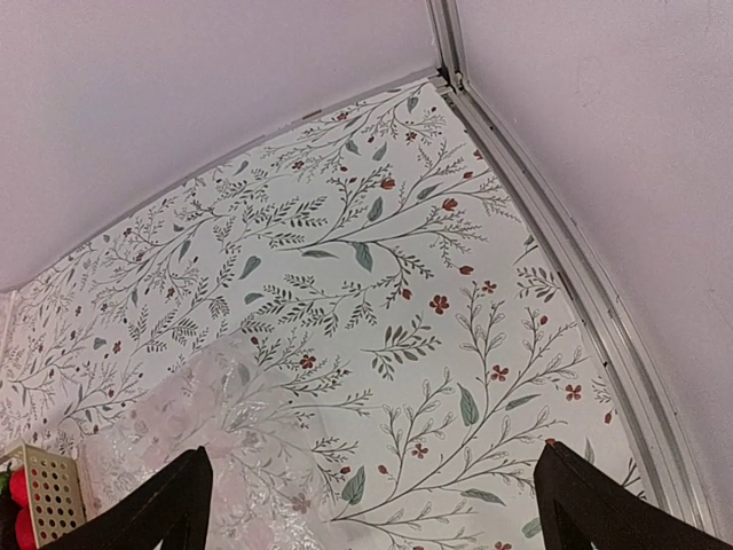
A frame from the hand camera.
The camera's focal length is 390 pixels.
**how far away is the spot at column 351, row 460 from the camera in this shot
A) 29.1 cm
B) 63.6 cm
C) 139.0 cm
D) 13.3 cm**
A

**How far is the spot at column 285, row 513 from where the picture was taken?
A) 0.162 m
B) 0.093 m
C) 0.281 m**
C

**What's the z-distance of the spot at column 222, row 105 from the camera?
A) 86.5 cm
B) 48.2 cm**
B

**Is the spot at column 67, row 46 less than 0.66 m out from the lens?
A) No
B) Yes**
B

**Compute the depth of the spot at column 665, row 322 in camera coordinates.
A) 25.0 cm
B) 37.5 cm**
A

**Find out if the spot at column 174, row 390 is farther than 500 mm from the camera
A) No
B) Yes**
A

